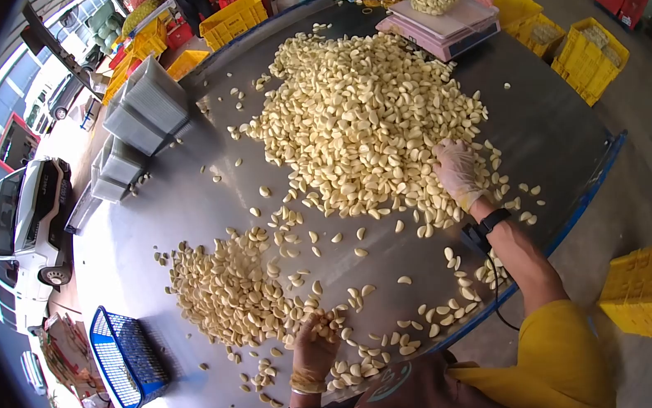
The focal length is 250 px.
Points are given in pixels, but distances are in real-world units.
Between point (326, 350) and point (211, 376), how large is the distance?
404 mm

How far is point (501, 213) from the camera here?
373 mm

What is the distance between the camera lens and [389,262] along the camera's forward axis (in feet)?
1.694

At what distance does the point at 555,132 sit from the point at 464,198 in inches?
20.46

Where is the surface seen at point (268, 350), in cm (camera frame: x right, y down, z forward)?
(-14.8, 34.6, 52.2)

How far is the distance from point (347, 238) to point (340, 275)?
0.271ft

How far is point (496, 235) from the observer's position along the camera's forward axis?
0.359m

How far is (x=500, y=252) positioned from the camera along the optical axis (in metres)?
0.351

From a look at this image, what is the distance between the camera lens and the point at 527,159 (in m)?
0.517

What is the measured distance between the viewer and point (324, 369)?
393 millimetres

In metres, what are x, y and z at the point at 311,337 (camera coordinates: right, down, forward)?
(-0.033, 0.242, 0.418)

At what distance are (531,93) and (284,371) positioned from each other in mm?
1045

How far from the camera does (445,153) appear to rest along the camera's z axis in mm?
462

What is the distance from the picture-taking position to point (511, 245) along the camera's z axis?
12.87 inches

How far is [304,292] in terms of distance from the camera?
54.0 cm

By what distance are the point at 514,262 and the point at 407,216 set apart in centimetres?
26.2

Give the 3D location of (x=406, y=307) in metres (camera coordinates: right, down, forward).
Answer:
(0.160, 0.215, 0.476)
